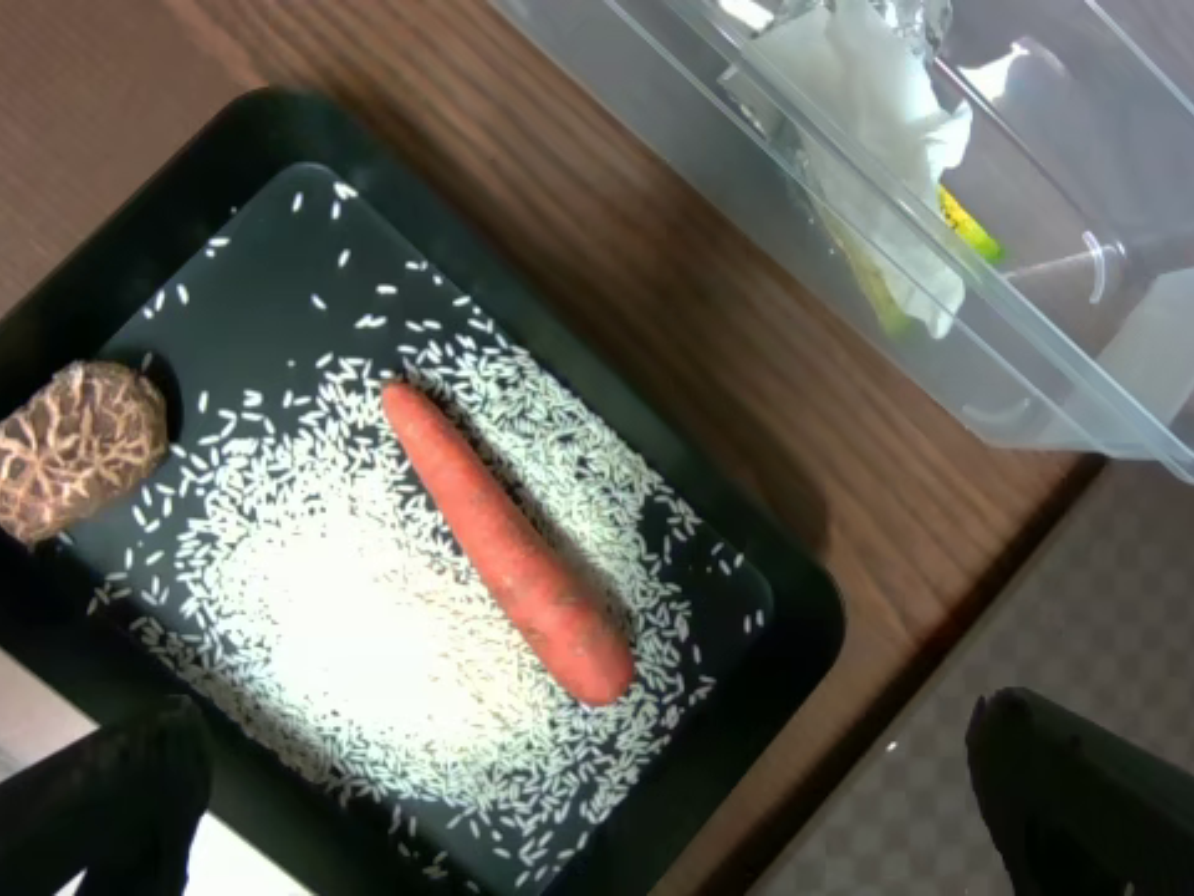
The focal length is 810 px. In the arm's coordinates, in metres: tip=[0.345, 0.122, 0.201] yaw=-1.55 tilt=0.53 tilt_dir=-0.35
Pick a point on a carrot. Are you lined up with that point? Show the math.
Carrot: pixel (550, 601)
Going straight down, the gripper lands at: (471, 565)
Offset right in the picture ≈ 0.026 m
Offset up in the picture ≈ -0.012 m
Picture right, in the arm's axes = (cos(yaw), sin(yaw)) = (cos(-1.55), sin(-1.55)) = (0.021, -1.000)
Picture up, in the arm's axes = (-sin(yaw), cos(yaw)) = (1.000, 0.021)
Move = offset right × picture right + offset up × picture up = 0.026 × (0.021, -1.000) + (-0.012) × (1.000, 0.021) = (-0.011, -0.026) m
New position = tip + move = (0.345, 0.122) + (-0.011, -0.026) = (0.334, 0.096) m
Distance to move = √((-0.011)² + (-0.026)²) = 0.028 m
Lined up (within 0.02 m)? 0.028 ≥ 0.02, so no
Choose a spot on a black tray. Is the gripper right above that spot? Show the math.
Black tray: pixel (16, 593)
Going straight down, the gripper lands at: (471, 565)
Offset right in the picture ≈ -0.148 m
Offset up in the picture ≈ -0.010 m
Picture right, in the arm's axes = (cos(yaw), sin(yaw)) = (cos(-1.55), sin(-1.55)) = (0.021, -1.000)
Picture up, in the arm's axes = (-sin(yaw), cos(yaw)) = (1.000, 0.021)
Move = offset right × picture right + offset up × picture up = -0.148 × (0.021, -1.000) + (-0.010) × (1.000, 0.021) = (-0.013, 0.148) m
New position = tip + move = (0.345, 0.122) + (-0.013, 0.148) = (0.332, 0.270) m
Distance to move = √((-0.013)² + 0.148²) = 0.149 m
Lined up (within 0.02 m)? 0.149 ≥ 0.02, so no
